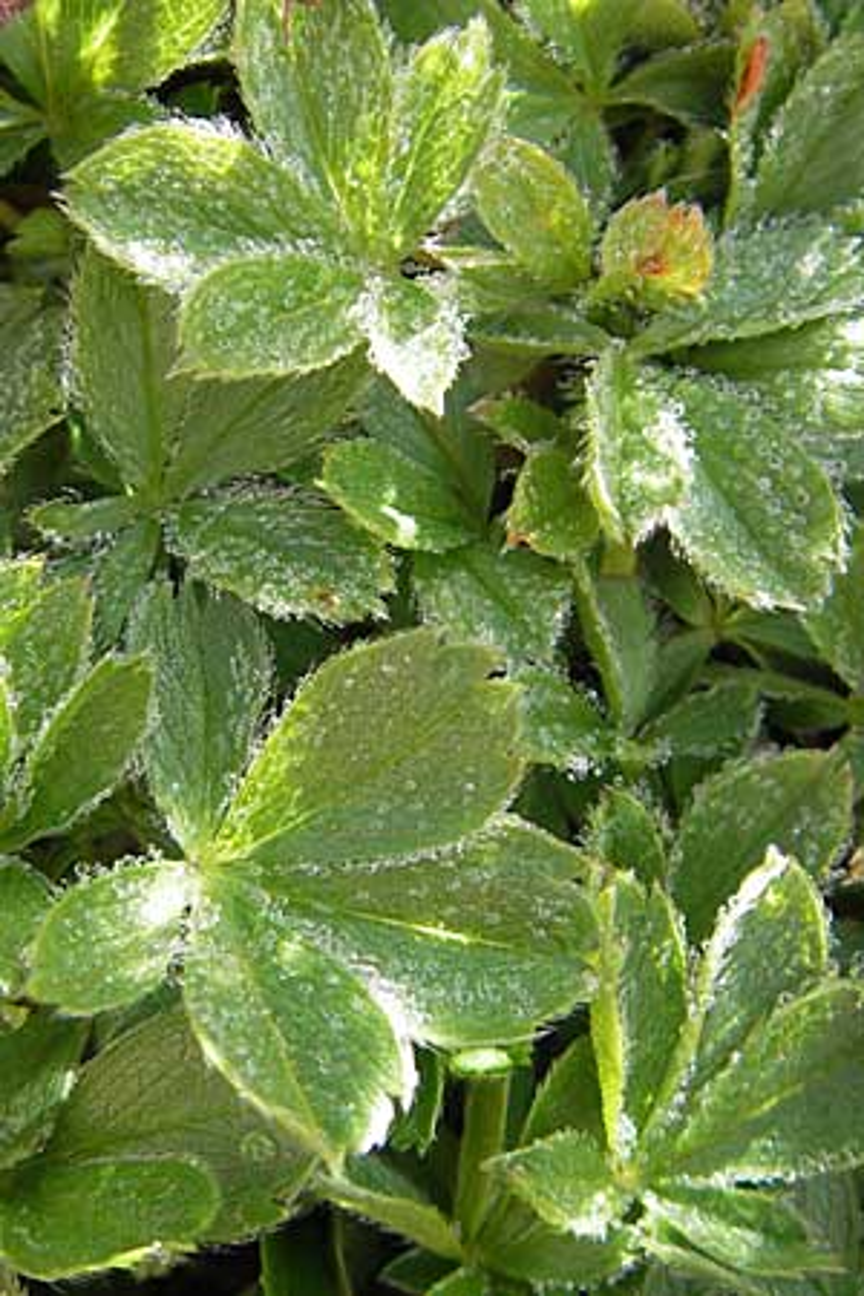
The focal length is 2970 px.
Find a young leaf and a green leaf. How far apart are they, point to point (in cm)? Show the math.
Young leaf: at (381, 756), depth ~ 16.3 cm
Green leaf: at (456, 931), depth ~ 16.2 cm
Gap in the image plane ~ 1.0 cm
Depth gap = 16.3 - 16.2 = 0.1 cm
Total distance = sqrt(gap in the image plane**2 + depth gap**2) = sqrt(1.0**2 + 0.1**2) = 1.0 cm
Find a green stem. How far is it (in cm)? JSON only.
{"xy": [479, 1150], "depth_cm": 17.1}
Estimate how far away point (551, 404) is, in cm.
18.8
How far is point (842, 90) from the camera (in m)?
0.186
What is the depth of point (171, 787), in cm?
16.5
